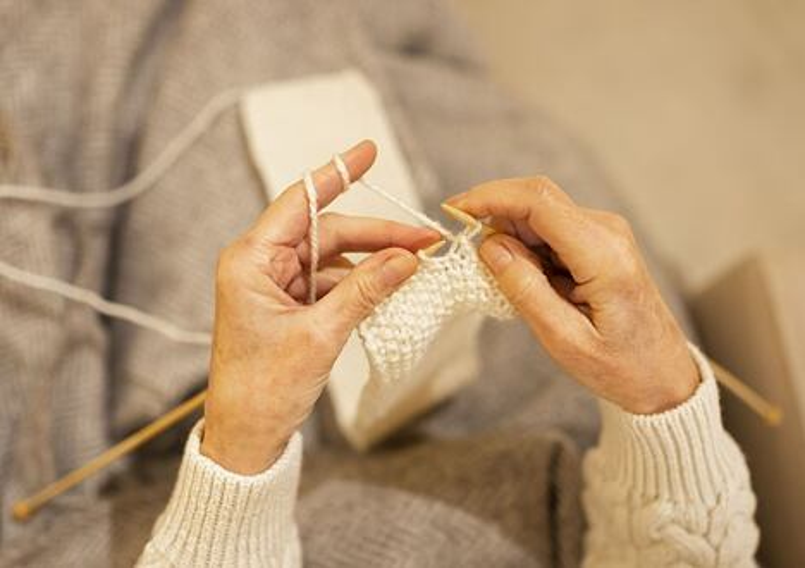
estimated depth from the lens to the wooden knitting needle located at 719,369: 0.658 m.
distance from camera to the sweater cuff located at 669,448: 0.564 m.
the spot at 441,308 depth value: 0.570 m.
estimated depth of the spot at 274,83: 0.730 m.
